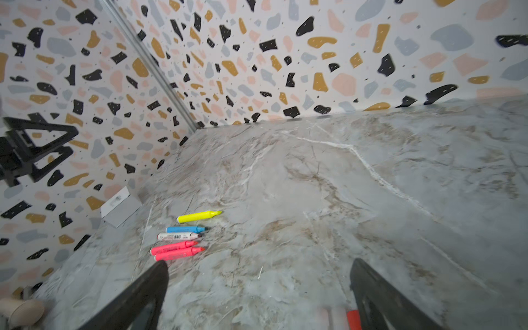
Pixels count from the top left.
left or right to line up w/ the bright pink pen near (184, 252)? Left
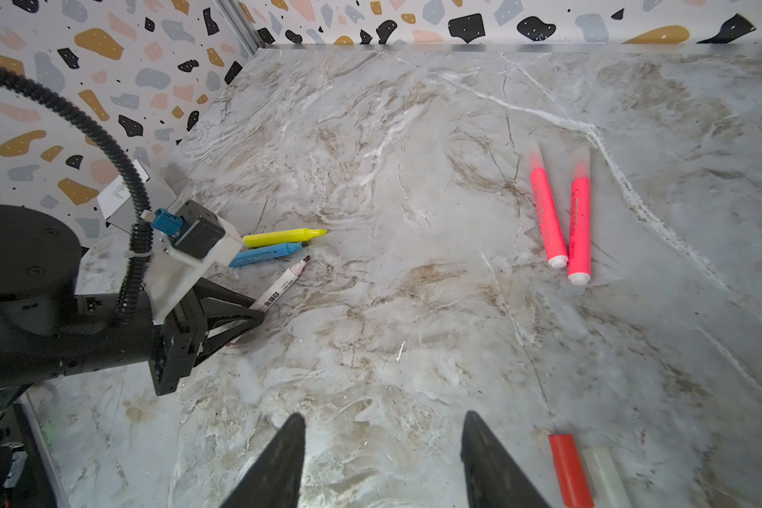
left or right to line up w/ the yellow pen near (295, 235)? Left
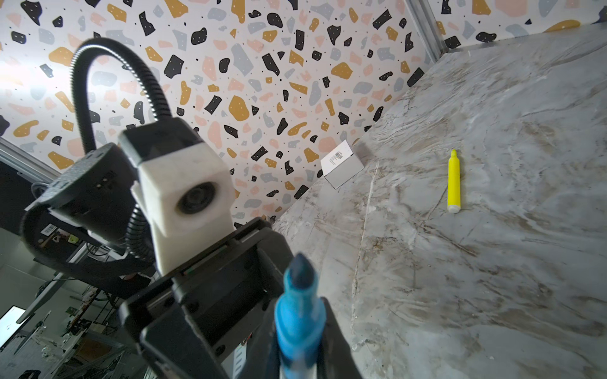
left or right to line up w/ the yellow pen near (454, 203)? Right
